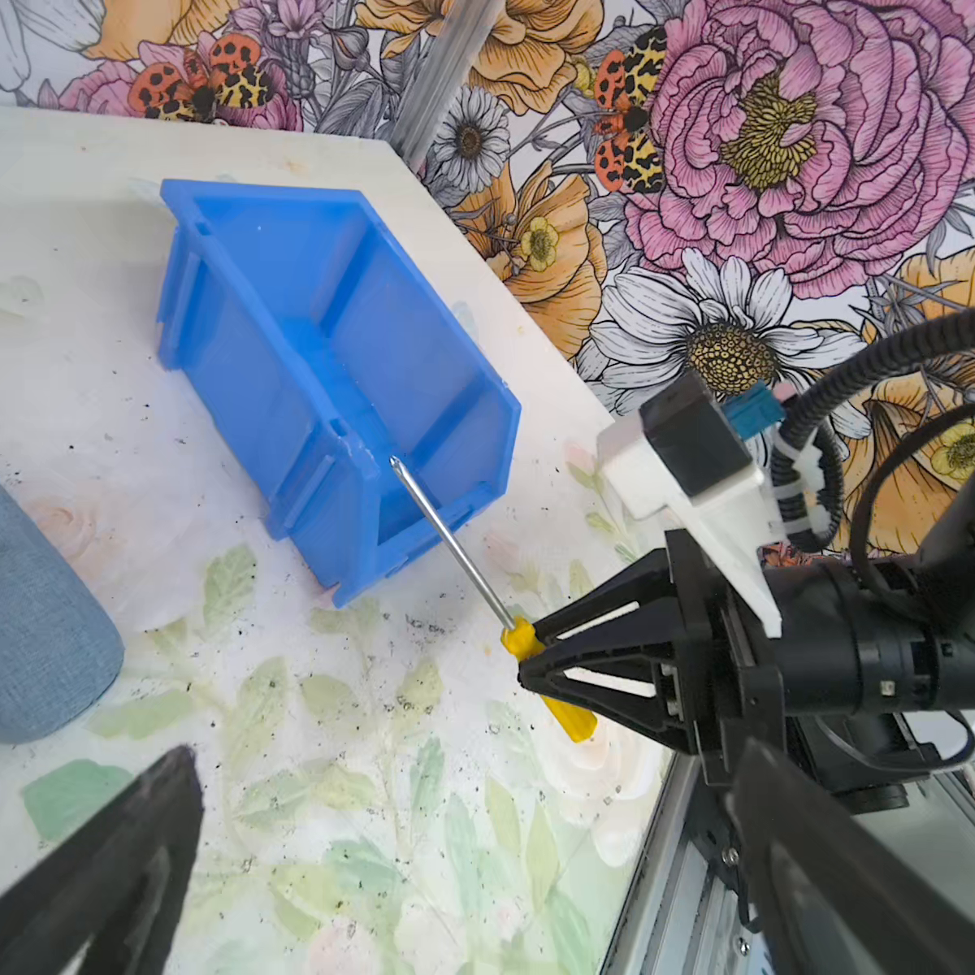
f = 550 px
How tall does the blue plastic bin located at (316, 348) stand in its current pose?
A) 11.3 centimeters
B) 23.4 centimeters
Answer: A
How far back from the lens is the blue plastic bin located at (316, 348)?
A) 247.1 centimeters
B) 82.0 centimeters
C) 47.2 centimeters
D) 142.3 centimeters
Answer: C
